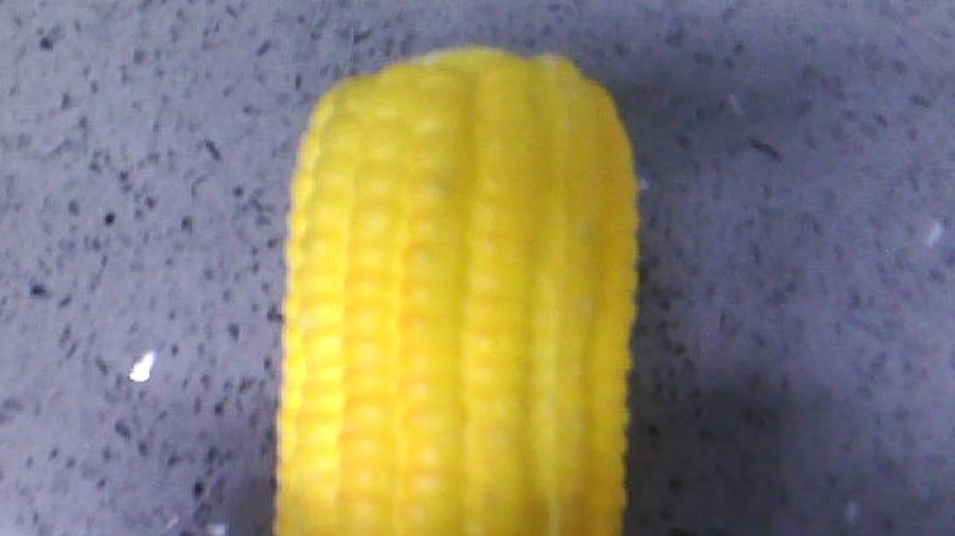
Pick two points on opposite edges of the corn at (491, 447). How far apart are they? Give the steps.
Actual span ≈ 4.7 cm
Endpoints: (280, 437), (623, 454)
Apparent span = sqrt((623 - 280)^2 + (454 - 437)^2) = 343 px
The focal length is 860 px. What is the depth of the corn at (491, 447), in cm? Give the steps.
Distance = focal length * actual span / apparent span = 860 * 4.7 / 343 = 11.8 cm
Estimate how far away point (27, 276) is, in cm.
15.1
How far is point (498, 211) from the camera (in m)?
0.11
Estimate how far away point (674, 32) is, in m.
0.16
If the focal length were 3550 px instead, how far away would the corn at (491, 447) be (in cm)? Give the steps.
Distance = focal length * actual span / apparent span = 3550 * 4.7 / 343 = 48.6 cm
